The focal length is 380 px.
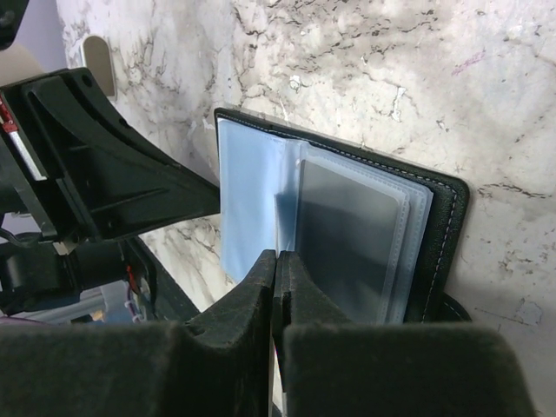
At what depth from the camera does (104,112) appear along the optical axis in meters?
0.238

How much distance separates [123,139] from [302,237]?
13.5 centimetres

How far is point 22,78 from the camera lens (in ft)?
0.719

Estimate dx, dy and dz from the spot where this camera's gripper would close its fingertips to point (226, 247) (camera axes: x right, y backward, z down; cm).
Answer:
(-3.3, -8.4, 0.4)

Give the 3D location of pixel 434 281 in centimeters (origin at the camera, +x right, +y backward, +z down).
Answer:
(5.5, -12.8, 2.6)

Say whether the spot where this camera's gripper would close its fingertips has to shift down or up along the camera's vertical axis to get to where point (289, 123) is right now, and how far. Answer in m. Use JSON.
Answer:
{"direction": "up", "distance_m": 0.061}

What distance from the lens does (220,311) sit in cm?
8.7

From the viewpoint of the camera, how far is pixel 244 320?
8.0 cm

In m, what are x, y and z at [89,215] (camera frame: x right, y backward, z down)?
(-0.114, -0.233, 0.004)

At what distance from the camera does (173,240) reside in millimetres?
367

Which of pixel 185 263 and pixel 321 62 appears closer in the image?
pixel 321 62

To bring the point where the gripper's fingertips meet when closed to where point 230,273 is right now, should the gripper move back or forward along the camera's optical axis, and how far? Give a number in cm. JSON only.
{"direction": "forward", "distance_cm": 8.8}

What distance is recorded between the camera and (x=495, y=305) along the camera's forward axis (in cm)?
11.7

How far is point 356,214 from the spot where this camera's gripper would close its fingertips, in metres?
0.035

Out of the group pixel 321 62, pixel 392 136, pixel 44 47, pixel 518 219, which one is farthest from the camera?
pixel 44 47

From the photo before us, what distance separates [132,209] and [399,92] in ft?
0.603

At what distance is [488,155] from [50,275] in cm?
46.3

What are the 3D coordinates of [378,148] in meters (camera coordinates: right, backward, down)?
(0.039, -0.143, -0.023)

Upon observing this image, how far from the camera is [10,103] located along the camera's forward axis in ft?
0.649

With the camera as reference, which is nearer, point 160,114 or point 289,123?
point 289,123

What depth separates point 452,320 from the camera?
0.419 feet

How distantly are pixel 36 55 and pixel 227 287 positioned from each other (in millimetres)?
562

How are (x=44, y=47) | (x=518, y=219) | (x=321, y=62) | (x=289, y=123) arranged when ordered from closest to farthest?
1. (x=518, y=219)
2. (x=321, y=62)
3. (x=289, y=123)
4. (x=44, y=47)

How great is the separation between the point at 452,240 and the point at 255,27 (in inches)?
5.53

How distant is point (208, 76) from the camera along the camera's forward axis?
0.240 metres

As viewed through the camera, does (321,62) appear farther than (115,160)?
No

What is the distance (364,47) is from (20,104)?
0.179 meters
